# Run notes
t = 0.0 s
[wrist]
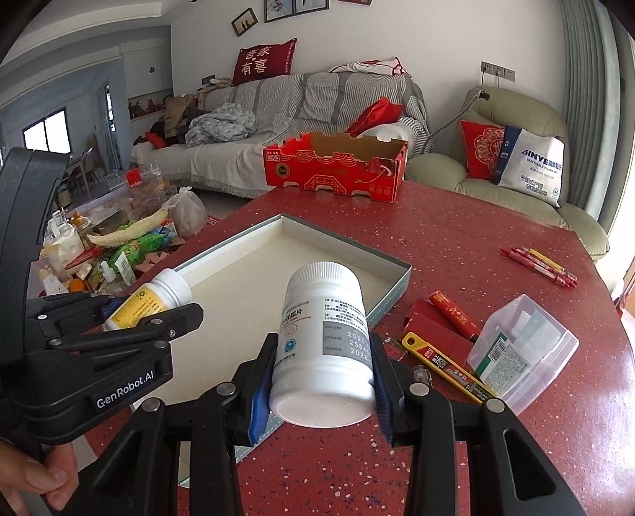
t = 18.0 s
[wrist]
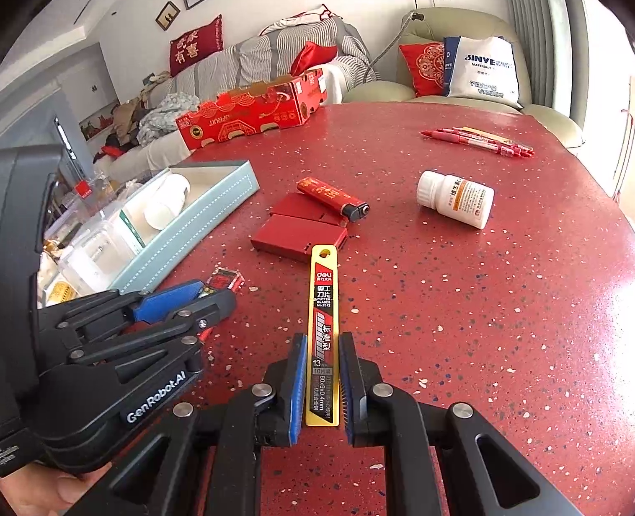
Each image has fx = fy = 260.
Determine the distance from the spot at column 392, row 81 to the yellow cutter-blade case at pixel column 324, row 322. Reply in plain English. The distance is about 1682 mm.
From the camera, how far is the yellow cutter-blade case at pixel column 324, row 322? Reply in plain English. 122 mm or so.
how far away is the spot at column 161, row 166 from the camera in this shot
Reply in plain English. It's 1518 mm away.
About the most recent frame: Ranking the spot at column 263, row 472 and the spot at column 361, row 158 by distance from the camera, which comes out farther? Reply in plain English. The spot at column 361, row 158 is more distant.
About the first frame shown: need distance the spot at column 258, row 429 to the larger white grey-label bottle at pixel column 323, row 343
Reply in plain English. Around 37 mm, point to point.
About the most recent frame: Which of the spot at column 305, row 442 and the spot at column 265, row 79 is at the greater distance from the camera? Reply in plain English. My answer is the spot at column 265, row 79.
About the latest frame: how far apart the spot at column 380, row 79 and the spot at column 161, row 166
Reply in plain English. roughly 1571 mm
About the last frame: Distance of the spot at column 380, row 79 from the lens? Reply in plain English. The camera is 1291 mm from the spot at column 380, row 79.
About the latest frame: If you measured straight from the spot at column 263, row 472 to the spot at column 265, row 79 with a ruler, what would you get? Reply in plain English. Around 1897 mm.
